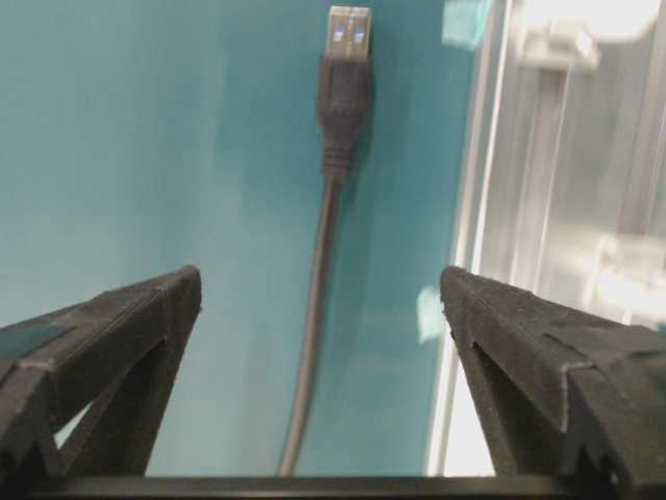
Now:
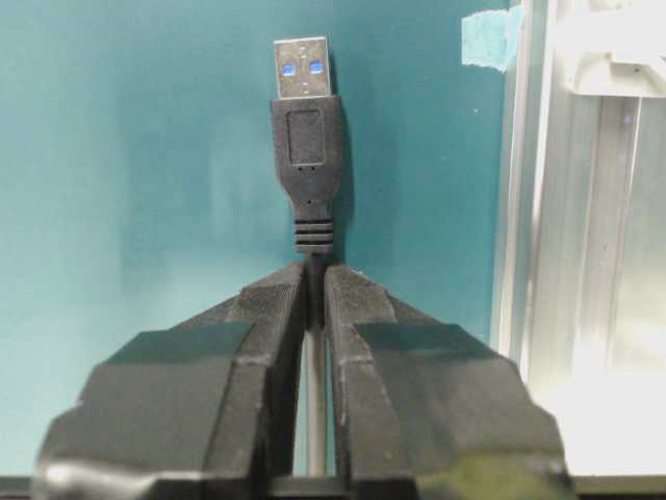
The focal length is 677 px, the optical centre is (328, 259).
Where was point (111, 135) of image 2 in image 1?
[195, 83]
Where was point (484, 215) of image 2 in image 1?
[459, 161]
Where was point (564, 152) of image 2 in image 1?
[516, 107]
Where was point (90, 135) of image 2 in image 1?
[179, 81]
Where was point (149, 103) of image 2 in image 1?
[224, 61]
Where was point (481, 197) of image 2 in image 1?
[457, 148]
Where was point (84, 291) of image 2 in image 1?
[160, 199]
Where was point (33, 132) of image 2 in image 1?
[138, 76]
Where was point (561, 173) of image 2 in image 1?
[513, 122]
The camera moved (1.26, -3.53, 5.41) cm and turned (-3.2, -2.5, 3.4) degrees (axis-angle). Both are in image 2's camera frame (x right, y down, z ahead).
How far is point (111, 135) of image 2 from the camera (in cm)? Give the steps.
Match in image 1: (195, 83)
Lens distortion: small
Corrected for the turn = (195, 83) rotated by (3.2, 2.5, -3.4) degrees = (212, 51)
Parallax in x = 212 - 111 = 101 px
Pixels from centre = 212 - 328 = -116 px
Depth = (focal length × move right - pixels from centre × move ahead) / parallax = (677 × 1.26 - (-116) × 5.41) / 101 = (853.02 - (-627.56)) / 101 = 1480.58 / 101 = 14.7 cm
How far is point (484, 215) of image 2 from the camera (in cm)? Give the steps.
Match in image 1: (459, 161)
Lens distortion: small
Corrected for the turn = (459, 161) rotated by (3.2, 2.5, -3.4) degrees = (484, 112)
Parallax in y = 112 - 215 = -103 px
Pixels from centre = 112 - 259 = -147 px
Depth = (focal length × move down - pixels from centre × move ahead) / parallax = (677 × (-3.53) - (-147) × 5.41) / (-103) = (-2389.81 - (-795.27)) / (-103) = -1594.54 / (-103) = 15.5 cm
